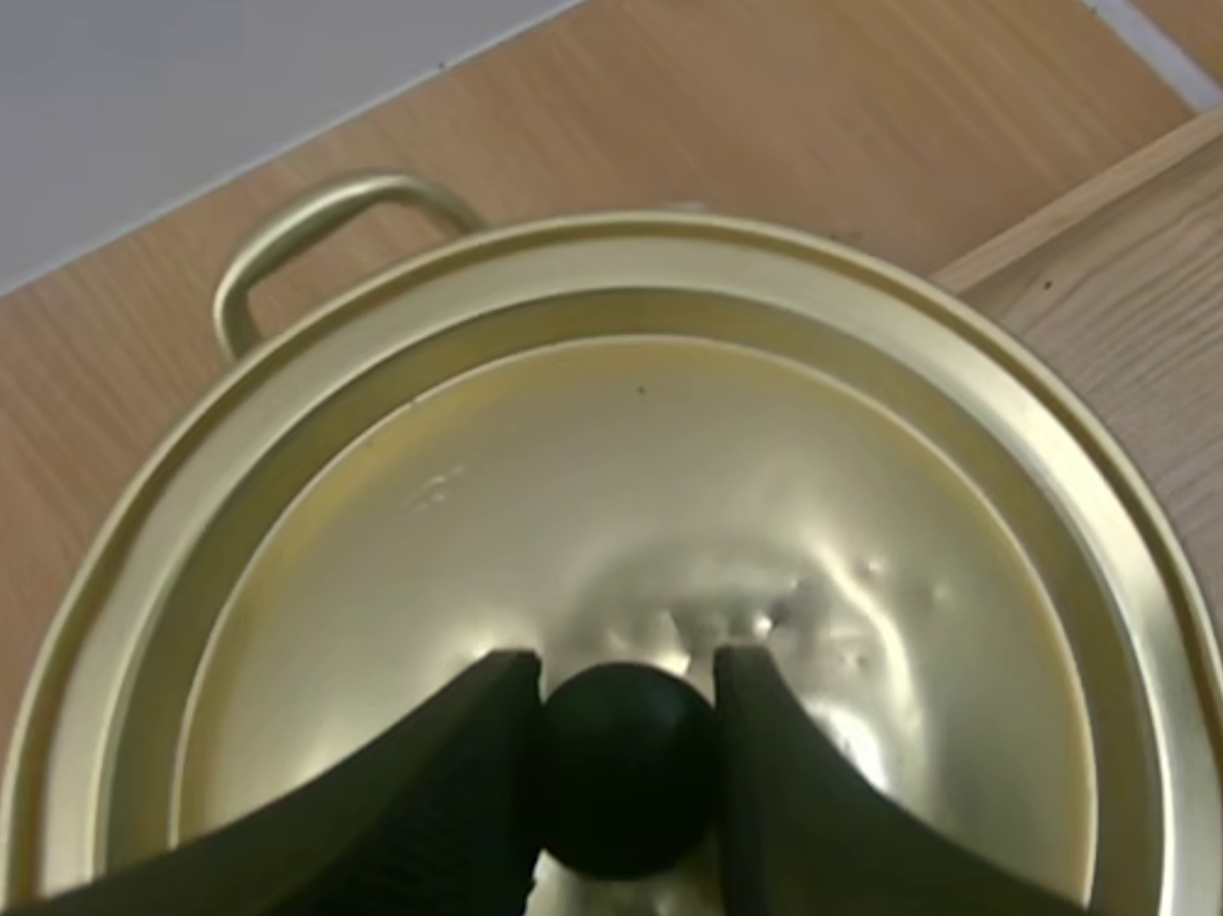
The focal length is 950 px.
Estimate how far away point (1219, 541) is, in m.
0.230
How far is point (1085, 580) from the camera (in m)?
0.148
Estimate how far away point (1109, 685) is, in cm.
14.7
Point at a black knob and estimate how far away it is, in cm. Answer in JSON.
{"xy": [628, 782], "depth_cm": 11.4}
